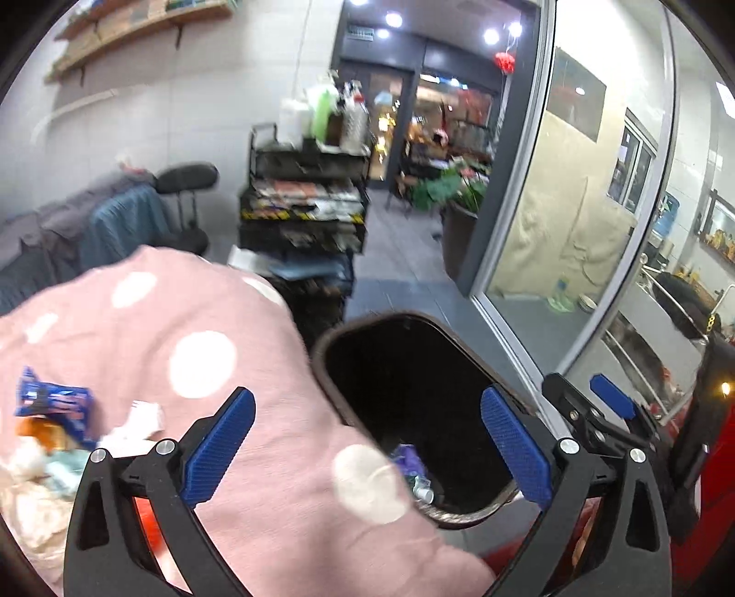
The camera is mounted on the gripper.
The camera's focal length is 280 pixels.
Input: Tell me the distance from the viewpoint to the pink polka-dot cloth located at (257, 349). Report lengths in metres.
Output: 0.25
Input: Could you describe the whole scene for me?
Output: A gripper with blue pads reaches over a surface covered in pink cloth with white dots, where crumpled wrappers and other litter lie on the left. Beside it stands an open black bin with a little rubbish inside. Behind are a black rack holding bottles, a dark chair, a glass panel and a doorway leading to another room.
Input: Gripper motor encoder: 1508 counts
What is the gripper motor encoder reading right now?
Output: 1508 counts
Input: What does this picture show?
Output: It shows a gripper with blue pads near a pink polka-dot covered surface with scattered wrappers and an open black bin next to it.
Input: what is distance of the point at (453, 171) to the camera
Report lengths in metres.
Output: 2.05
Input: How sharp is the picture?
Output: Somewhat soft and blurry
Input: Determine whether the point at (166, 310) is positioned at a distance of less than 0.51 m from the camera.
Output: yep
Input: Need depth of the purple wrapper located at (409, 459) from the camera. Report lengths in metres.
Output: 0.47
